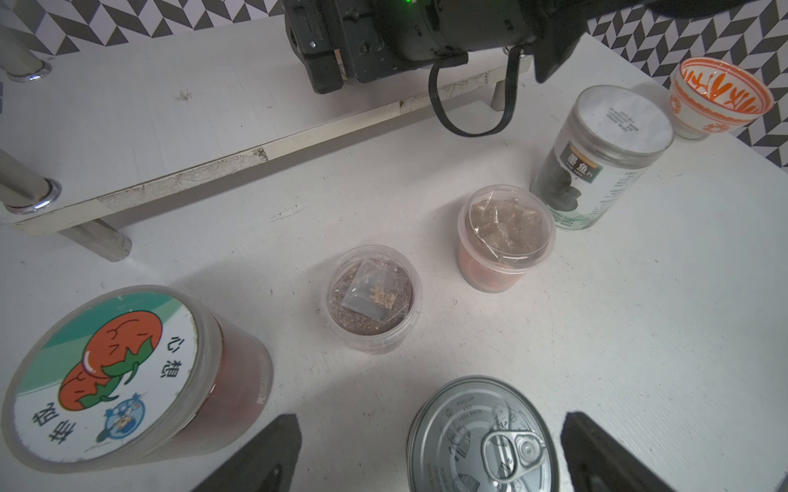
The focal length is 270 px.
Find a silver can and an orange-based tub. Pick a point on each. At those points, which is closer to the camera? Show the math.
Silver can: at (478, 438), depth ≈ 14.2 cm
Orange-based tub: at (505, 239), depth ≈ 21.8 cm
Compare the depths: 14.2 < 21.8
Closer: silver can
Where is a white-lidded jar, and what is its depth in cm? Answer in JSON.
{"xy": [606, 153], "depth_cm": 22.7}
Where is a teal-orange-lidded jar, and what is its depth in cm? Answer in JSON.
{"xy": [106, 378], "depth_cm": 13.4}
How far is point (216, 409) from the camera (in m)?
0.156
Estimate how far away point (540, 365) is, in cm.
23.8
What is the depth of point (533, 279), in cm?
27.4
